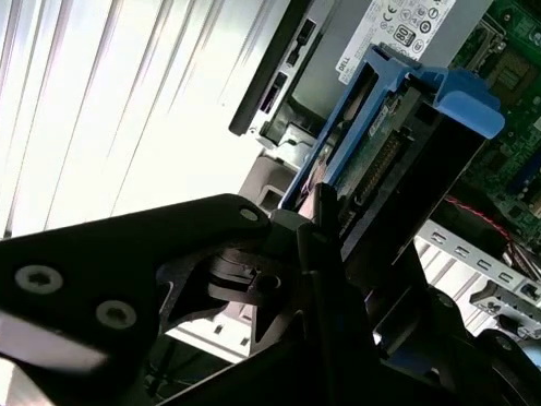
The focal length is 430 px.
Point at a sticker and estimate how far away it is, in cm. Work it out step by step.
Location: (415, 23)
Endpoints: (362, 18), (421, 55)
Span in pixels = √((421 − 362)² + (55 − 18)²) = 70 px
Real span ≈ 4.3 cm
Depth = focal length × real span ÷ span in pixels = 430 × 4.3 ÷ 70 = 26.4 cm
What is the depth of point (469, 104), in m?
0.113
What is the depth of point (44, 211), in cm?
50.3
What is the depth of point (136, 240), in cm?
8.5
